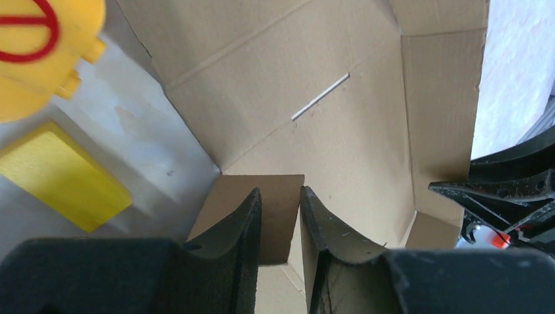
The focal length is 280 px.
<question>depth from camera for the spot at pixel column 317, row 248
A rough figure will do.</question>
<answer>Roughly 8 cm</answer>
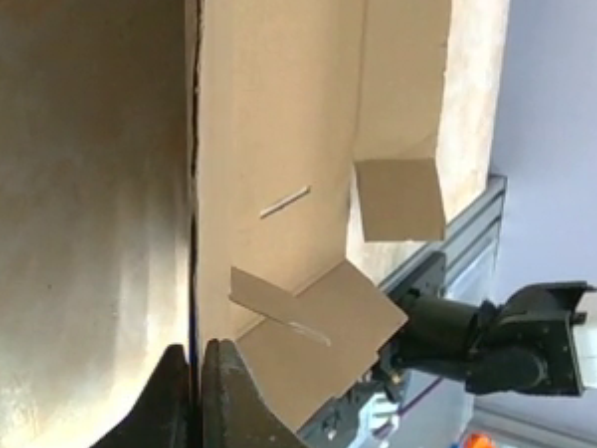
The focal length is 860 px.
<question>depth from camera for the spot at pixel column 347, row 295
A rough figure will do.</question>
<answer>Roughly 57 cm</answer>
